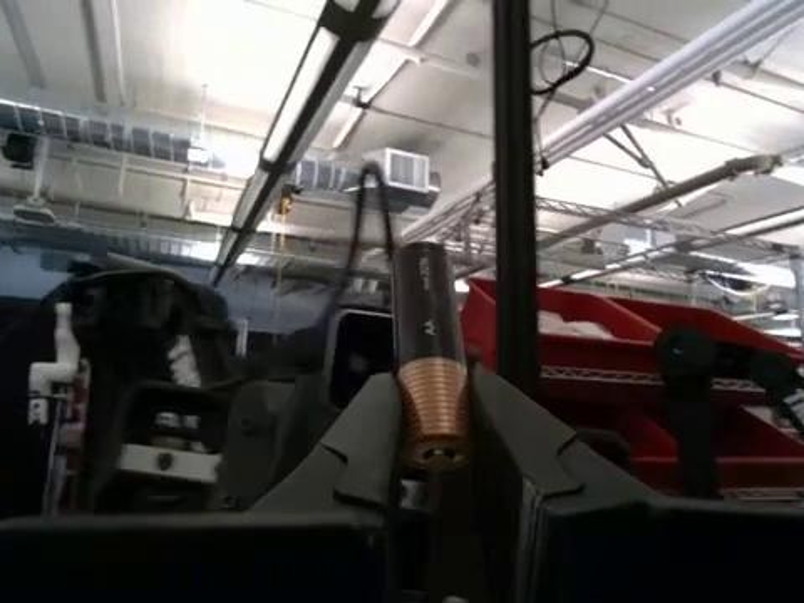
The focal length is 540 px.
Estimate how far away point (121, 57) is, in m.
3.163
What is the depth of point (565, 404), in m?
1.541
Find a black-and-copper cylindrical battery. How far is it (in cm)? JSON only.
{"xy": [431, 354], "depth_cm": 10.1}
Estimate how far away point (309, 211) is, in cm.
452.3
